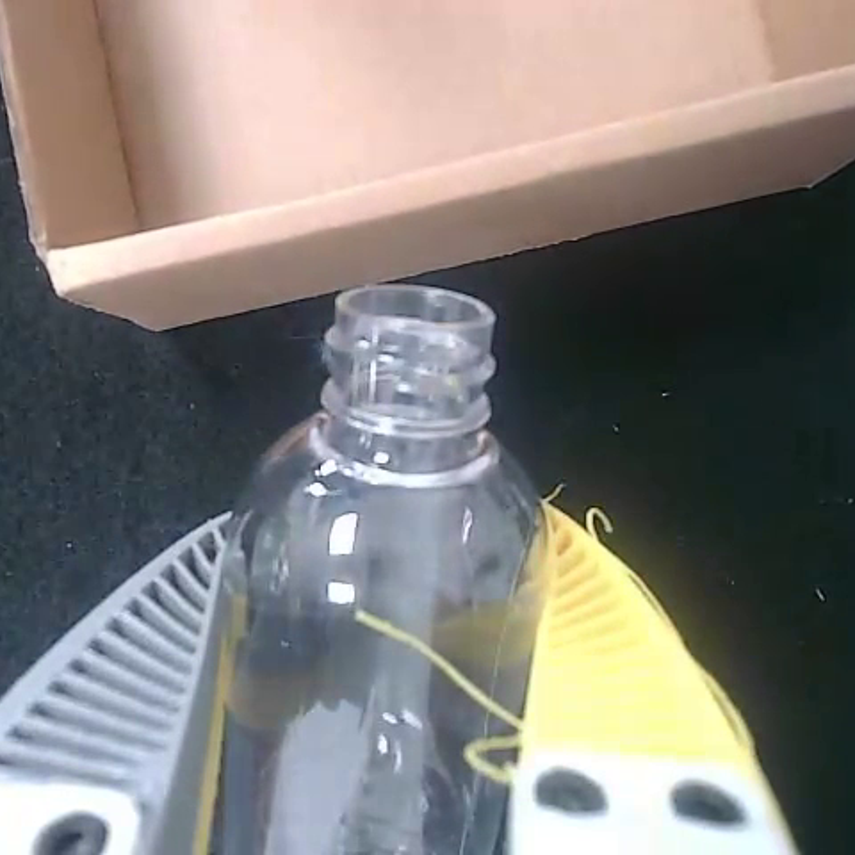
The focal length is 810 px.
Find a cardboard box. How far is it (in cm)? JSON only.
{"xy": [447, 196], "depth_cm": 13.9}
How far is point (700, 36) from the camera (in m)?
0.191
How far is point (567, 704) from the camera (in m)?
0.089
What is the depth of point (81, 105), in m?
0.185
